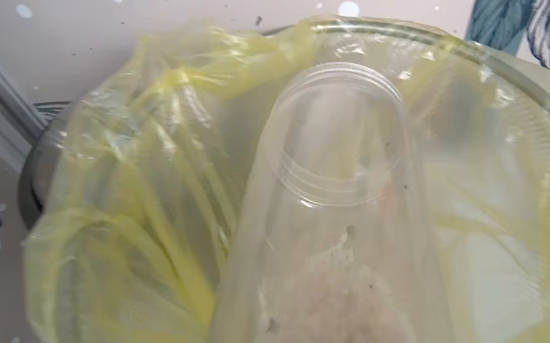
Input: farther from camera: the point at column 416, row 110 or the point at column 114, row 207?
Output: The point at column 416, row 110
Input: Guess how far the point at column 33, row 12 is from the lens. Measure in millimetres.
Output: Roughly 387 millimeters
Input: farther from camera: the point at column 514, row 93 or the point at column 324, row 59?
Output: The point at column 324, row 59
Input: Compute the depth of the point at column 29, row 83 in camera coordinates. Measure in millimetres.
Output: Roughly 448 millimeters
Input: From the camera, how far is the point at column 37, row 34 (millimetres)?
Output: Roughly 406 millimeters
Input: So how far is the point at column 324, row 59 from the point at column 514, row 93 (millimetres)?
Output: Roughly 124 millimeters
